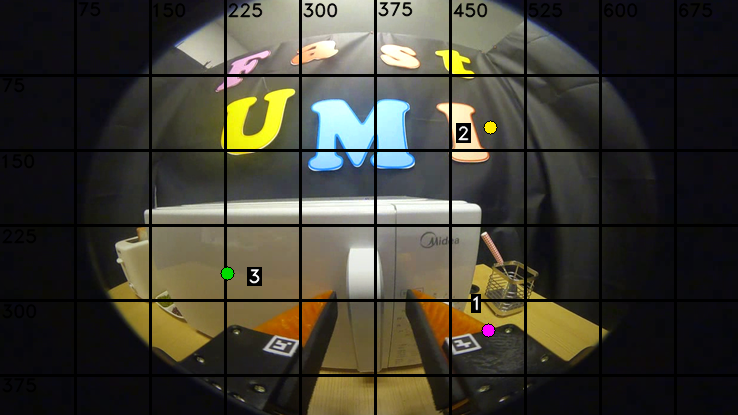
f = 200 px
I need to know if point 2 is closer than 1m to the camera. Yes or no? yes
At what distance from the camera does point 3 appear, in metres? 0.133
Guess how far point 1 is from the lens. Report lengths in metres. 0.062
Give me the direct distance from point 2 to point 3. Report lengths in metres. 0.884
